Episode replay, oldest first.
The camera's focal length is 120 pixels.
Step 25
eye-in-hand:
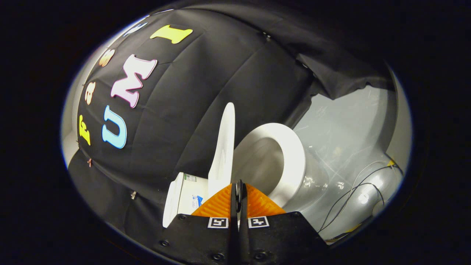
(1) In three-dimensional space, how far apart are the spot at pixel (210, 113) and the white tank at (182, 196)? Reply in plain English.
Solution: Roughly 532 millimetres in a straight line.
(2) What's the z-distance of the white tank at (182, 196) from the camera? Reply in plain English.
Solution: About 416 millimetres.
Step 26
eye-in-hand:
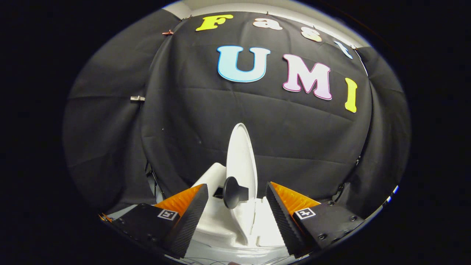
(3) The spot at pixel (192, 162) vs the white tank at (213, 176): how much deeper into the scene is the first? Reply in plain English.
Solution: Around 322 millimetres deeper.
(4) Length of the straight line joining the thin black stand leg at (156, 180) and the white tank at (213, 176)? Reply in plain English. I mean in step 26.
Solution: Roughly 656 millimetres in a straight line.
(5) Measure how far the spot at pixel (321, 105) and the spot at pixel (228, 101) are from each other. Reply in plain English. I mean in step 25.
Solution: Approximately 678 millimetres.
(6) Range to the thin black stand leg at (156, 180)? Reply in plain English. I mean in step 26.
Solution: About 716 millimetres from the camera.
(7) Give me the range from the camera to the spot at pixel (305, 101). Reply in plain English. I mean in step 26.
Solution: Somewhere near 630 millimetres.
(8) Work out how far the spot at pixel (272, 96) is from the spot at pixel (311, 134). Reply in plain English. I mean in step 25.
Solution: About 386 millimetres, straight-line.
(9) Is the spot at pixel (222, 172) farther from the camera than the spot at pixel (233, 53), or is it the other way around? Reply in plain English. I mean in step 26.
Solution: The spot at pixel (233, 53), by depth.
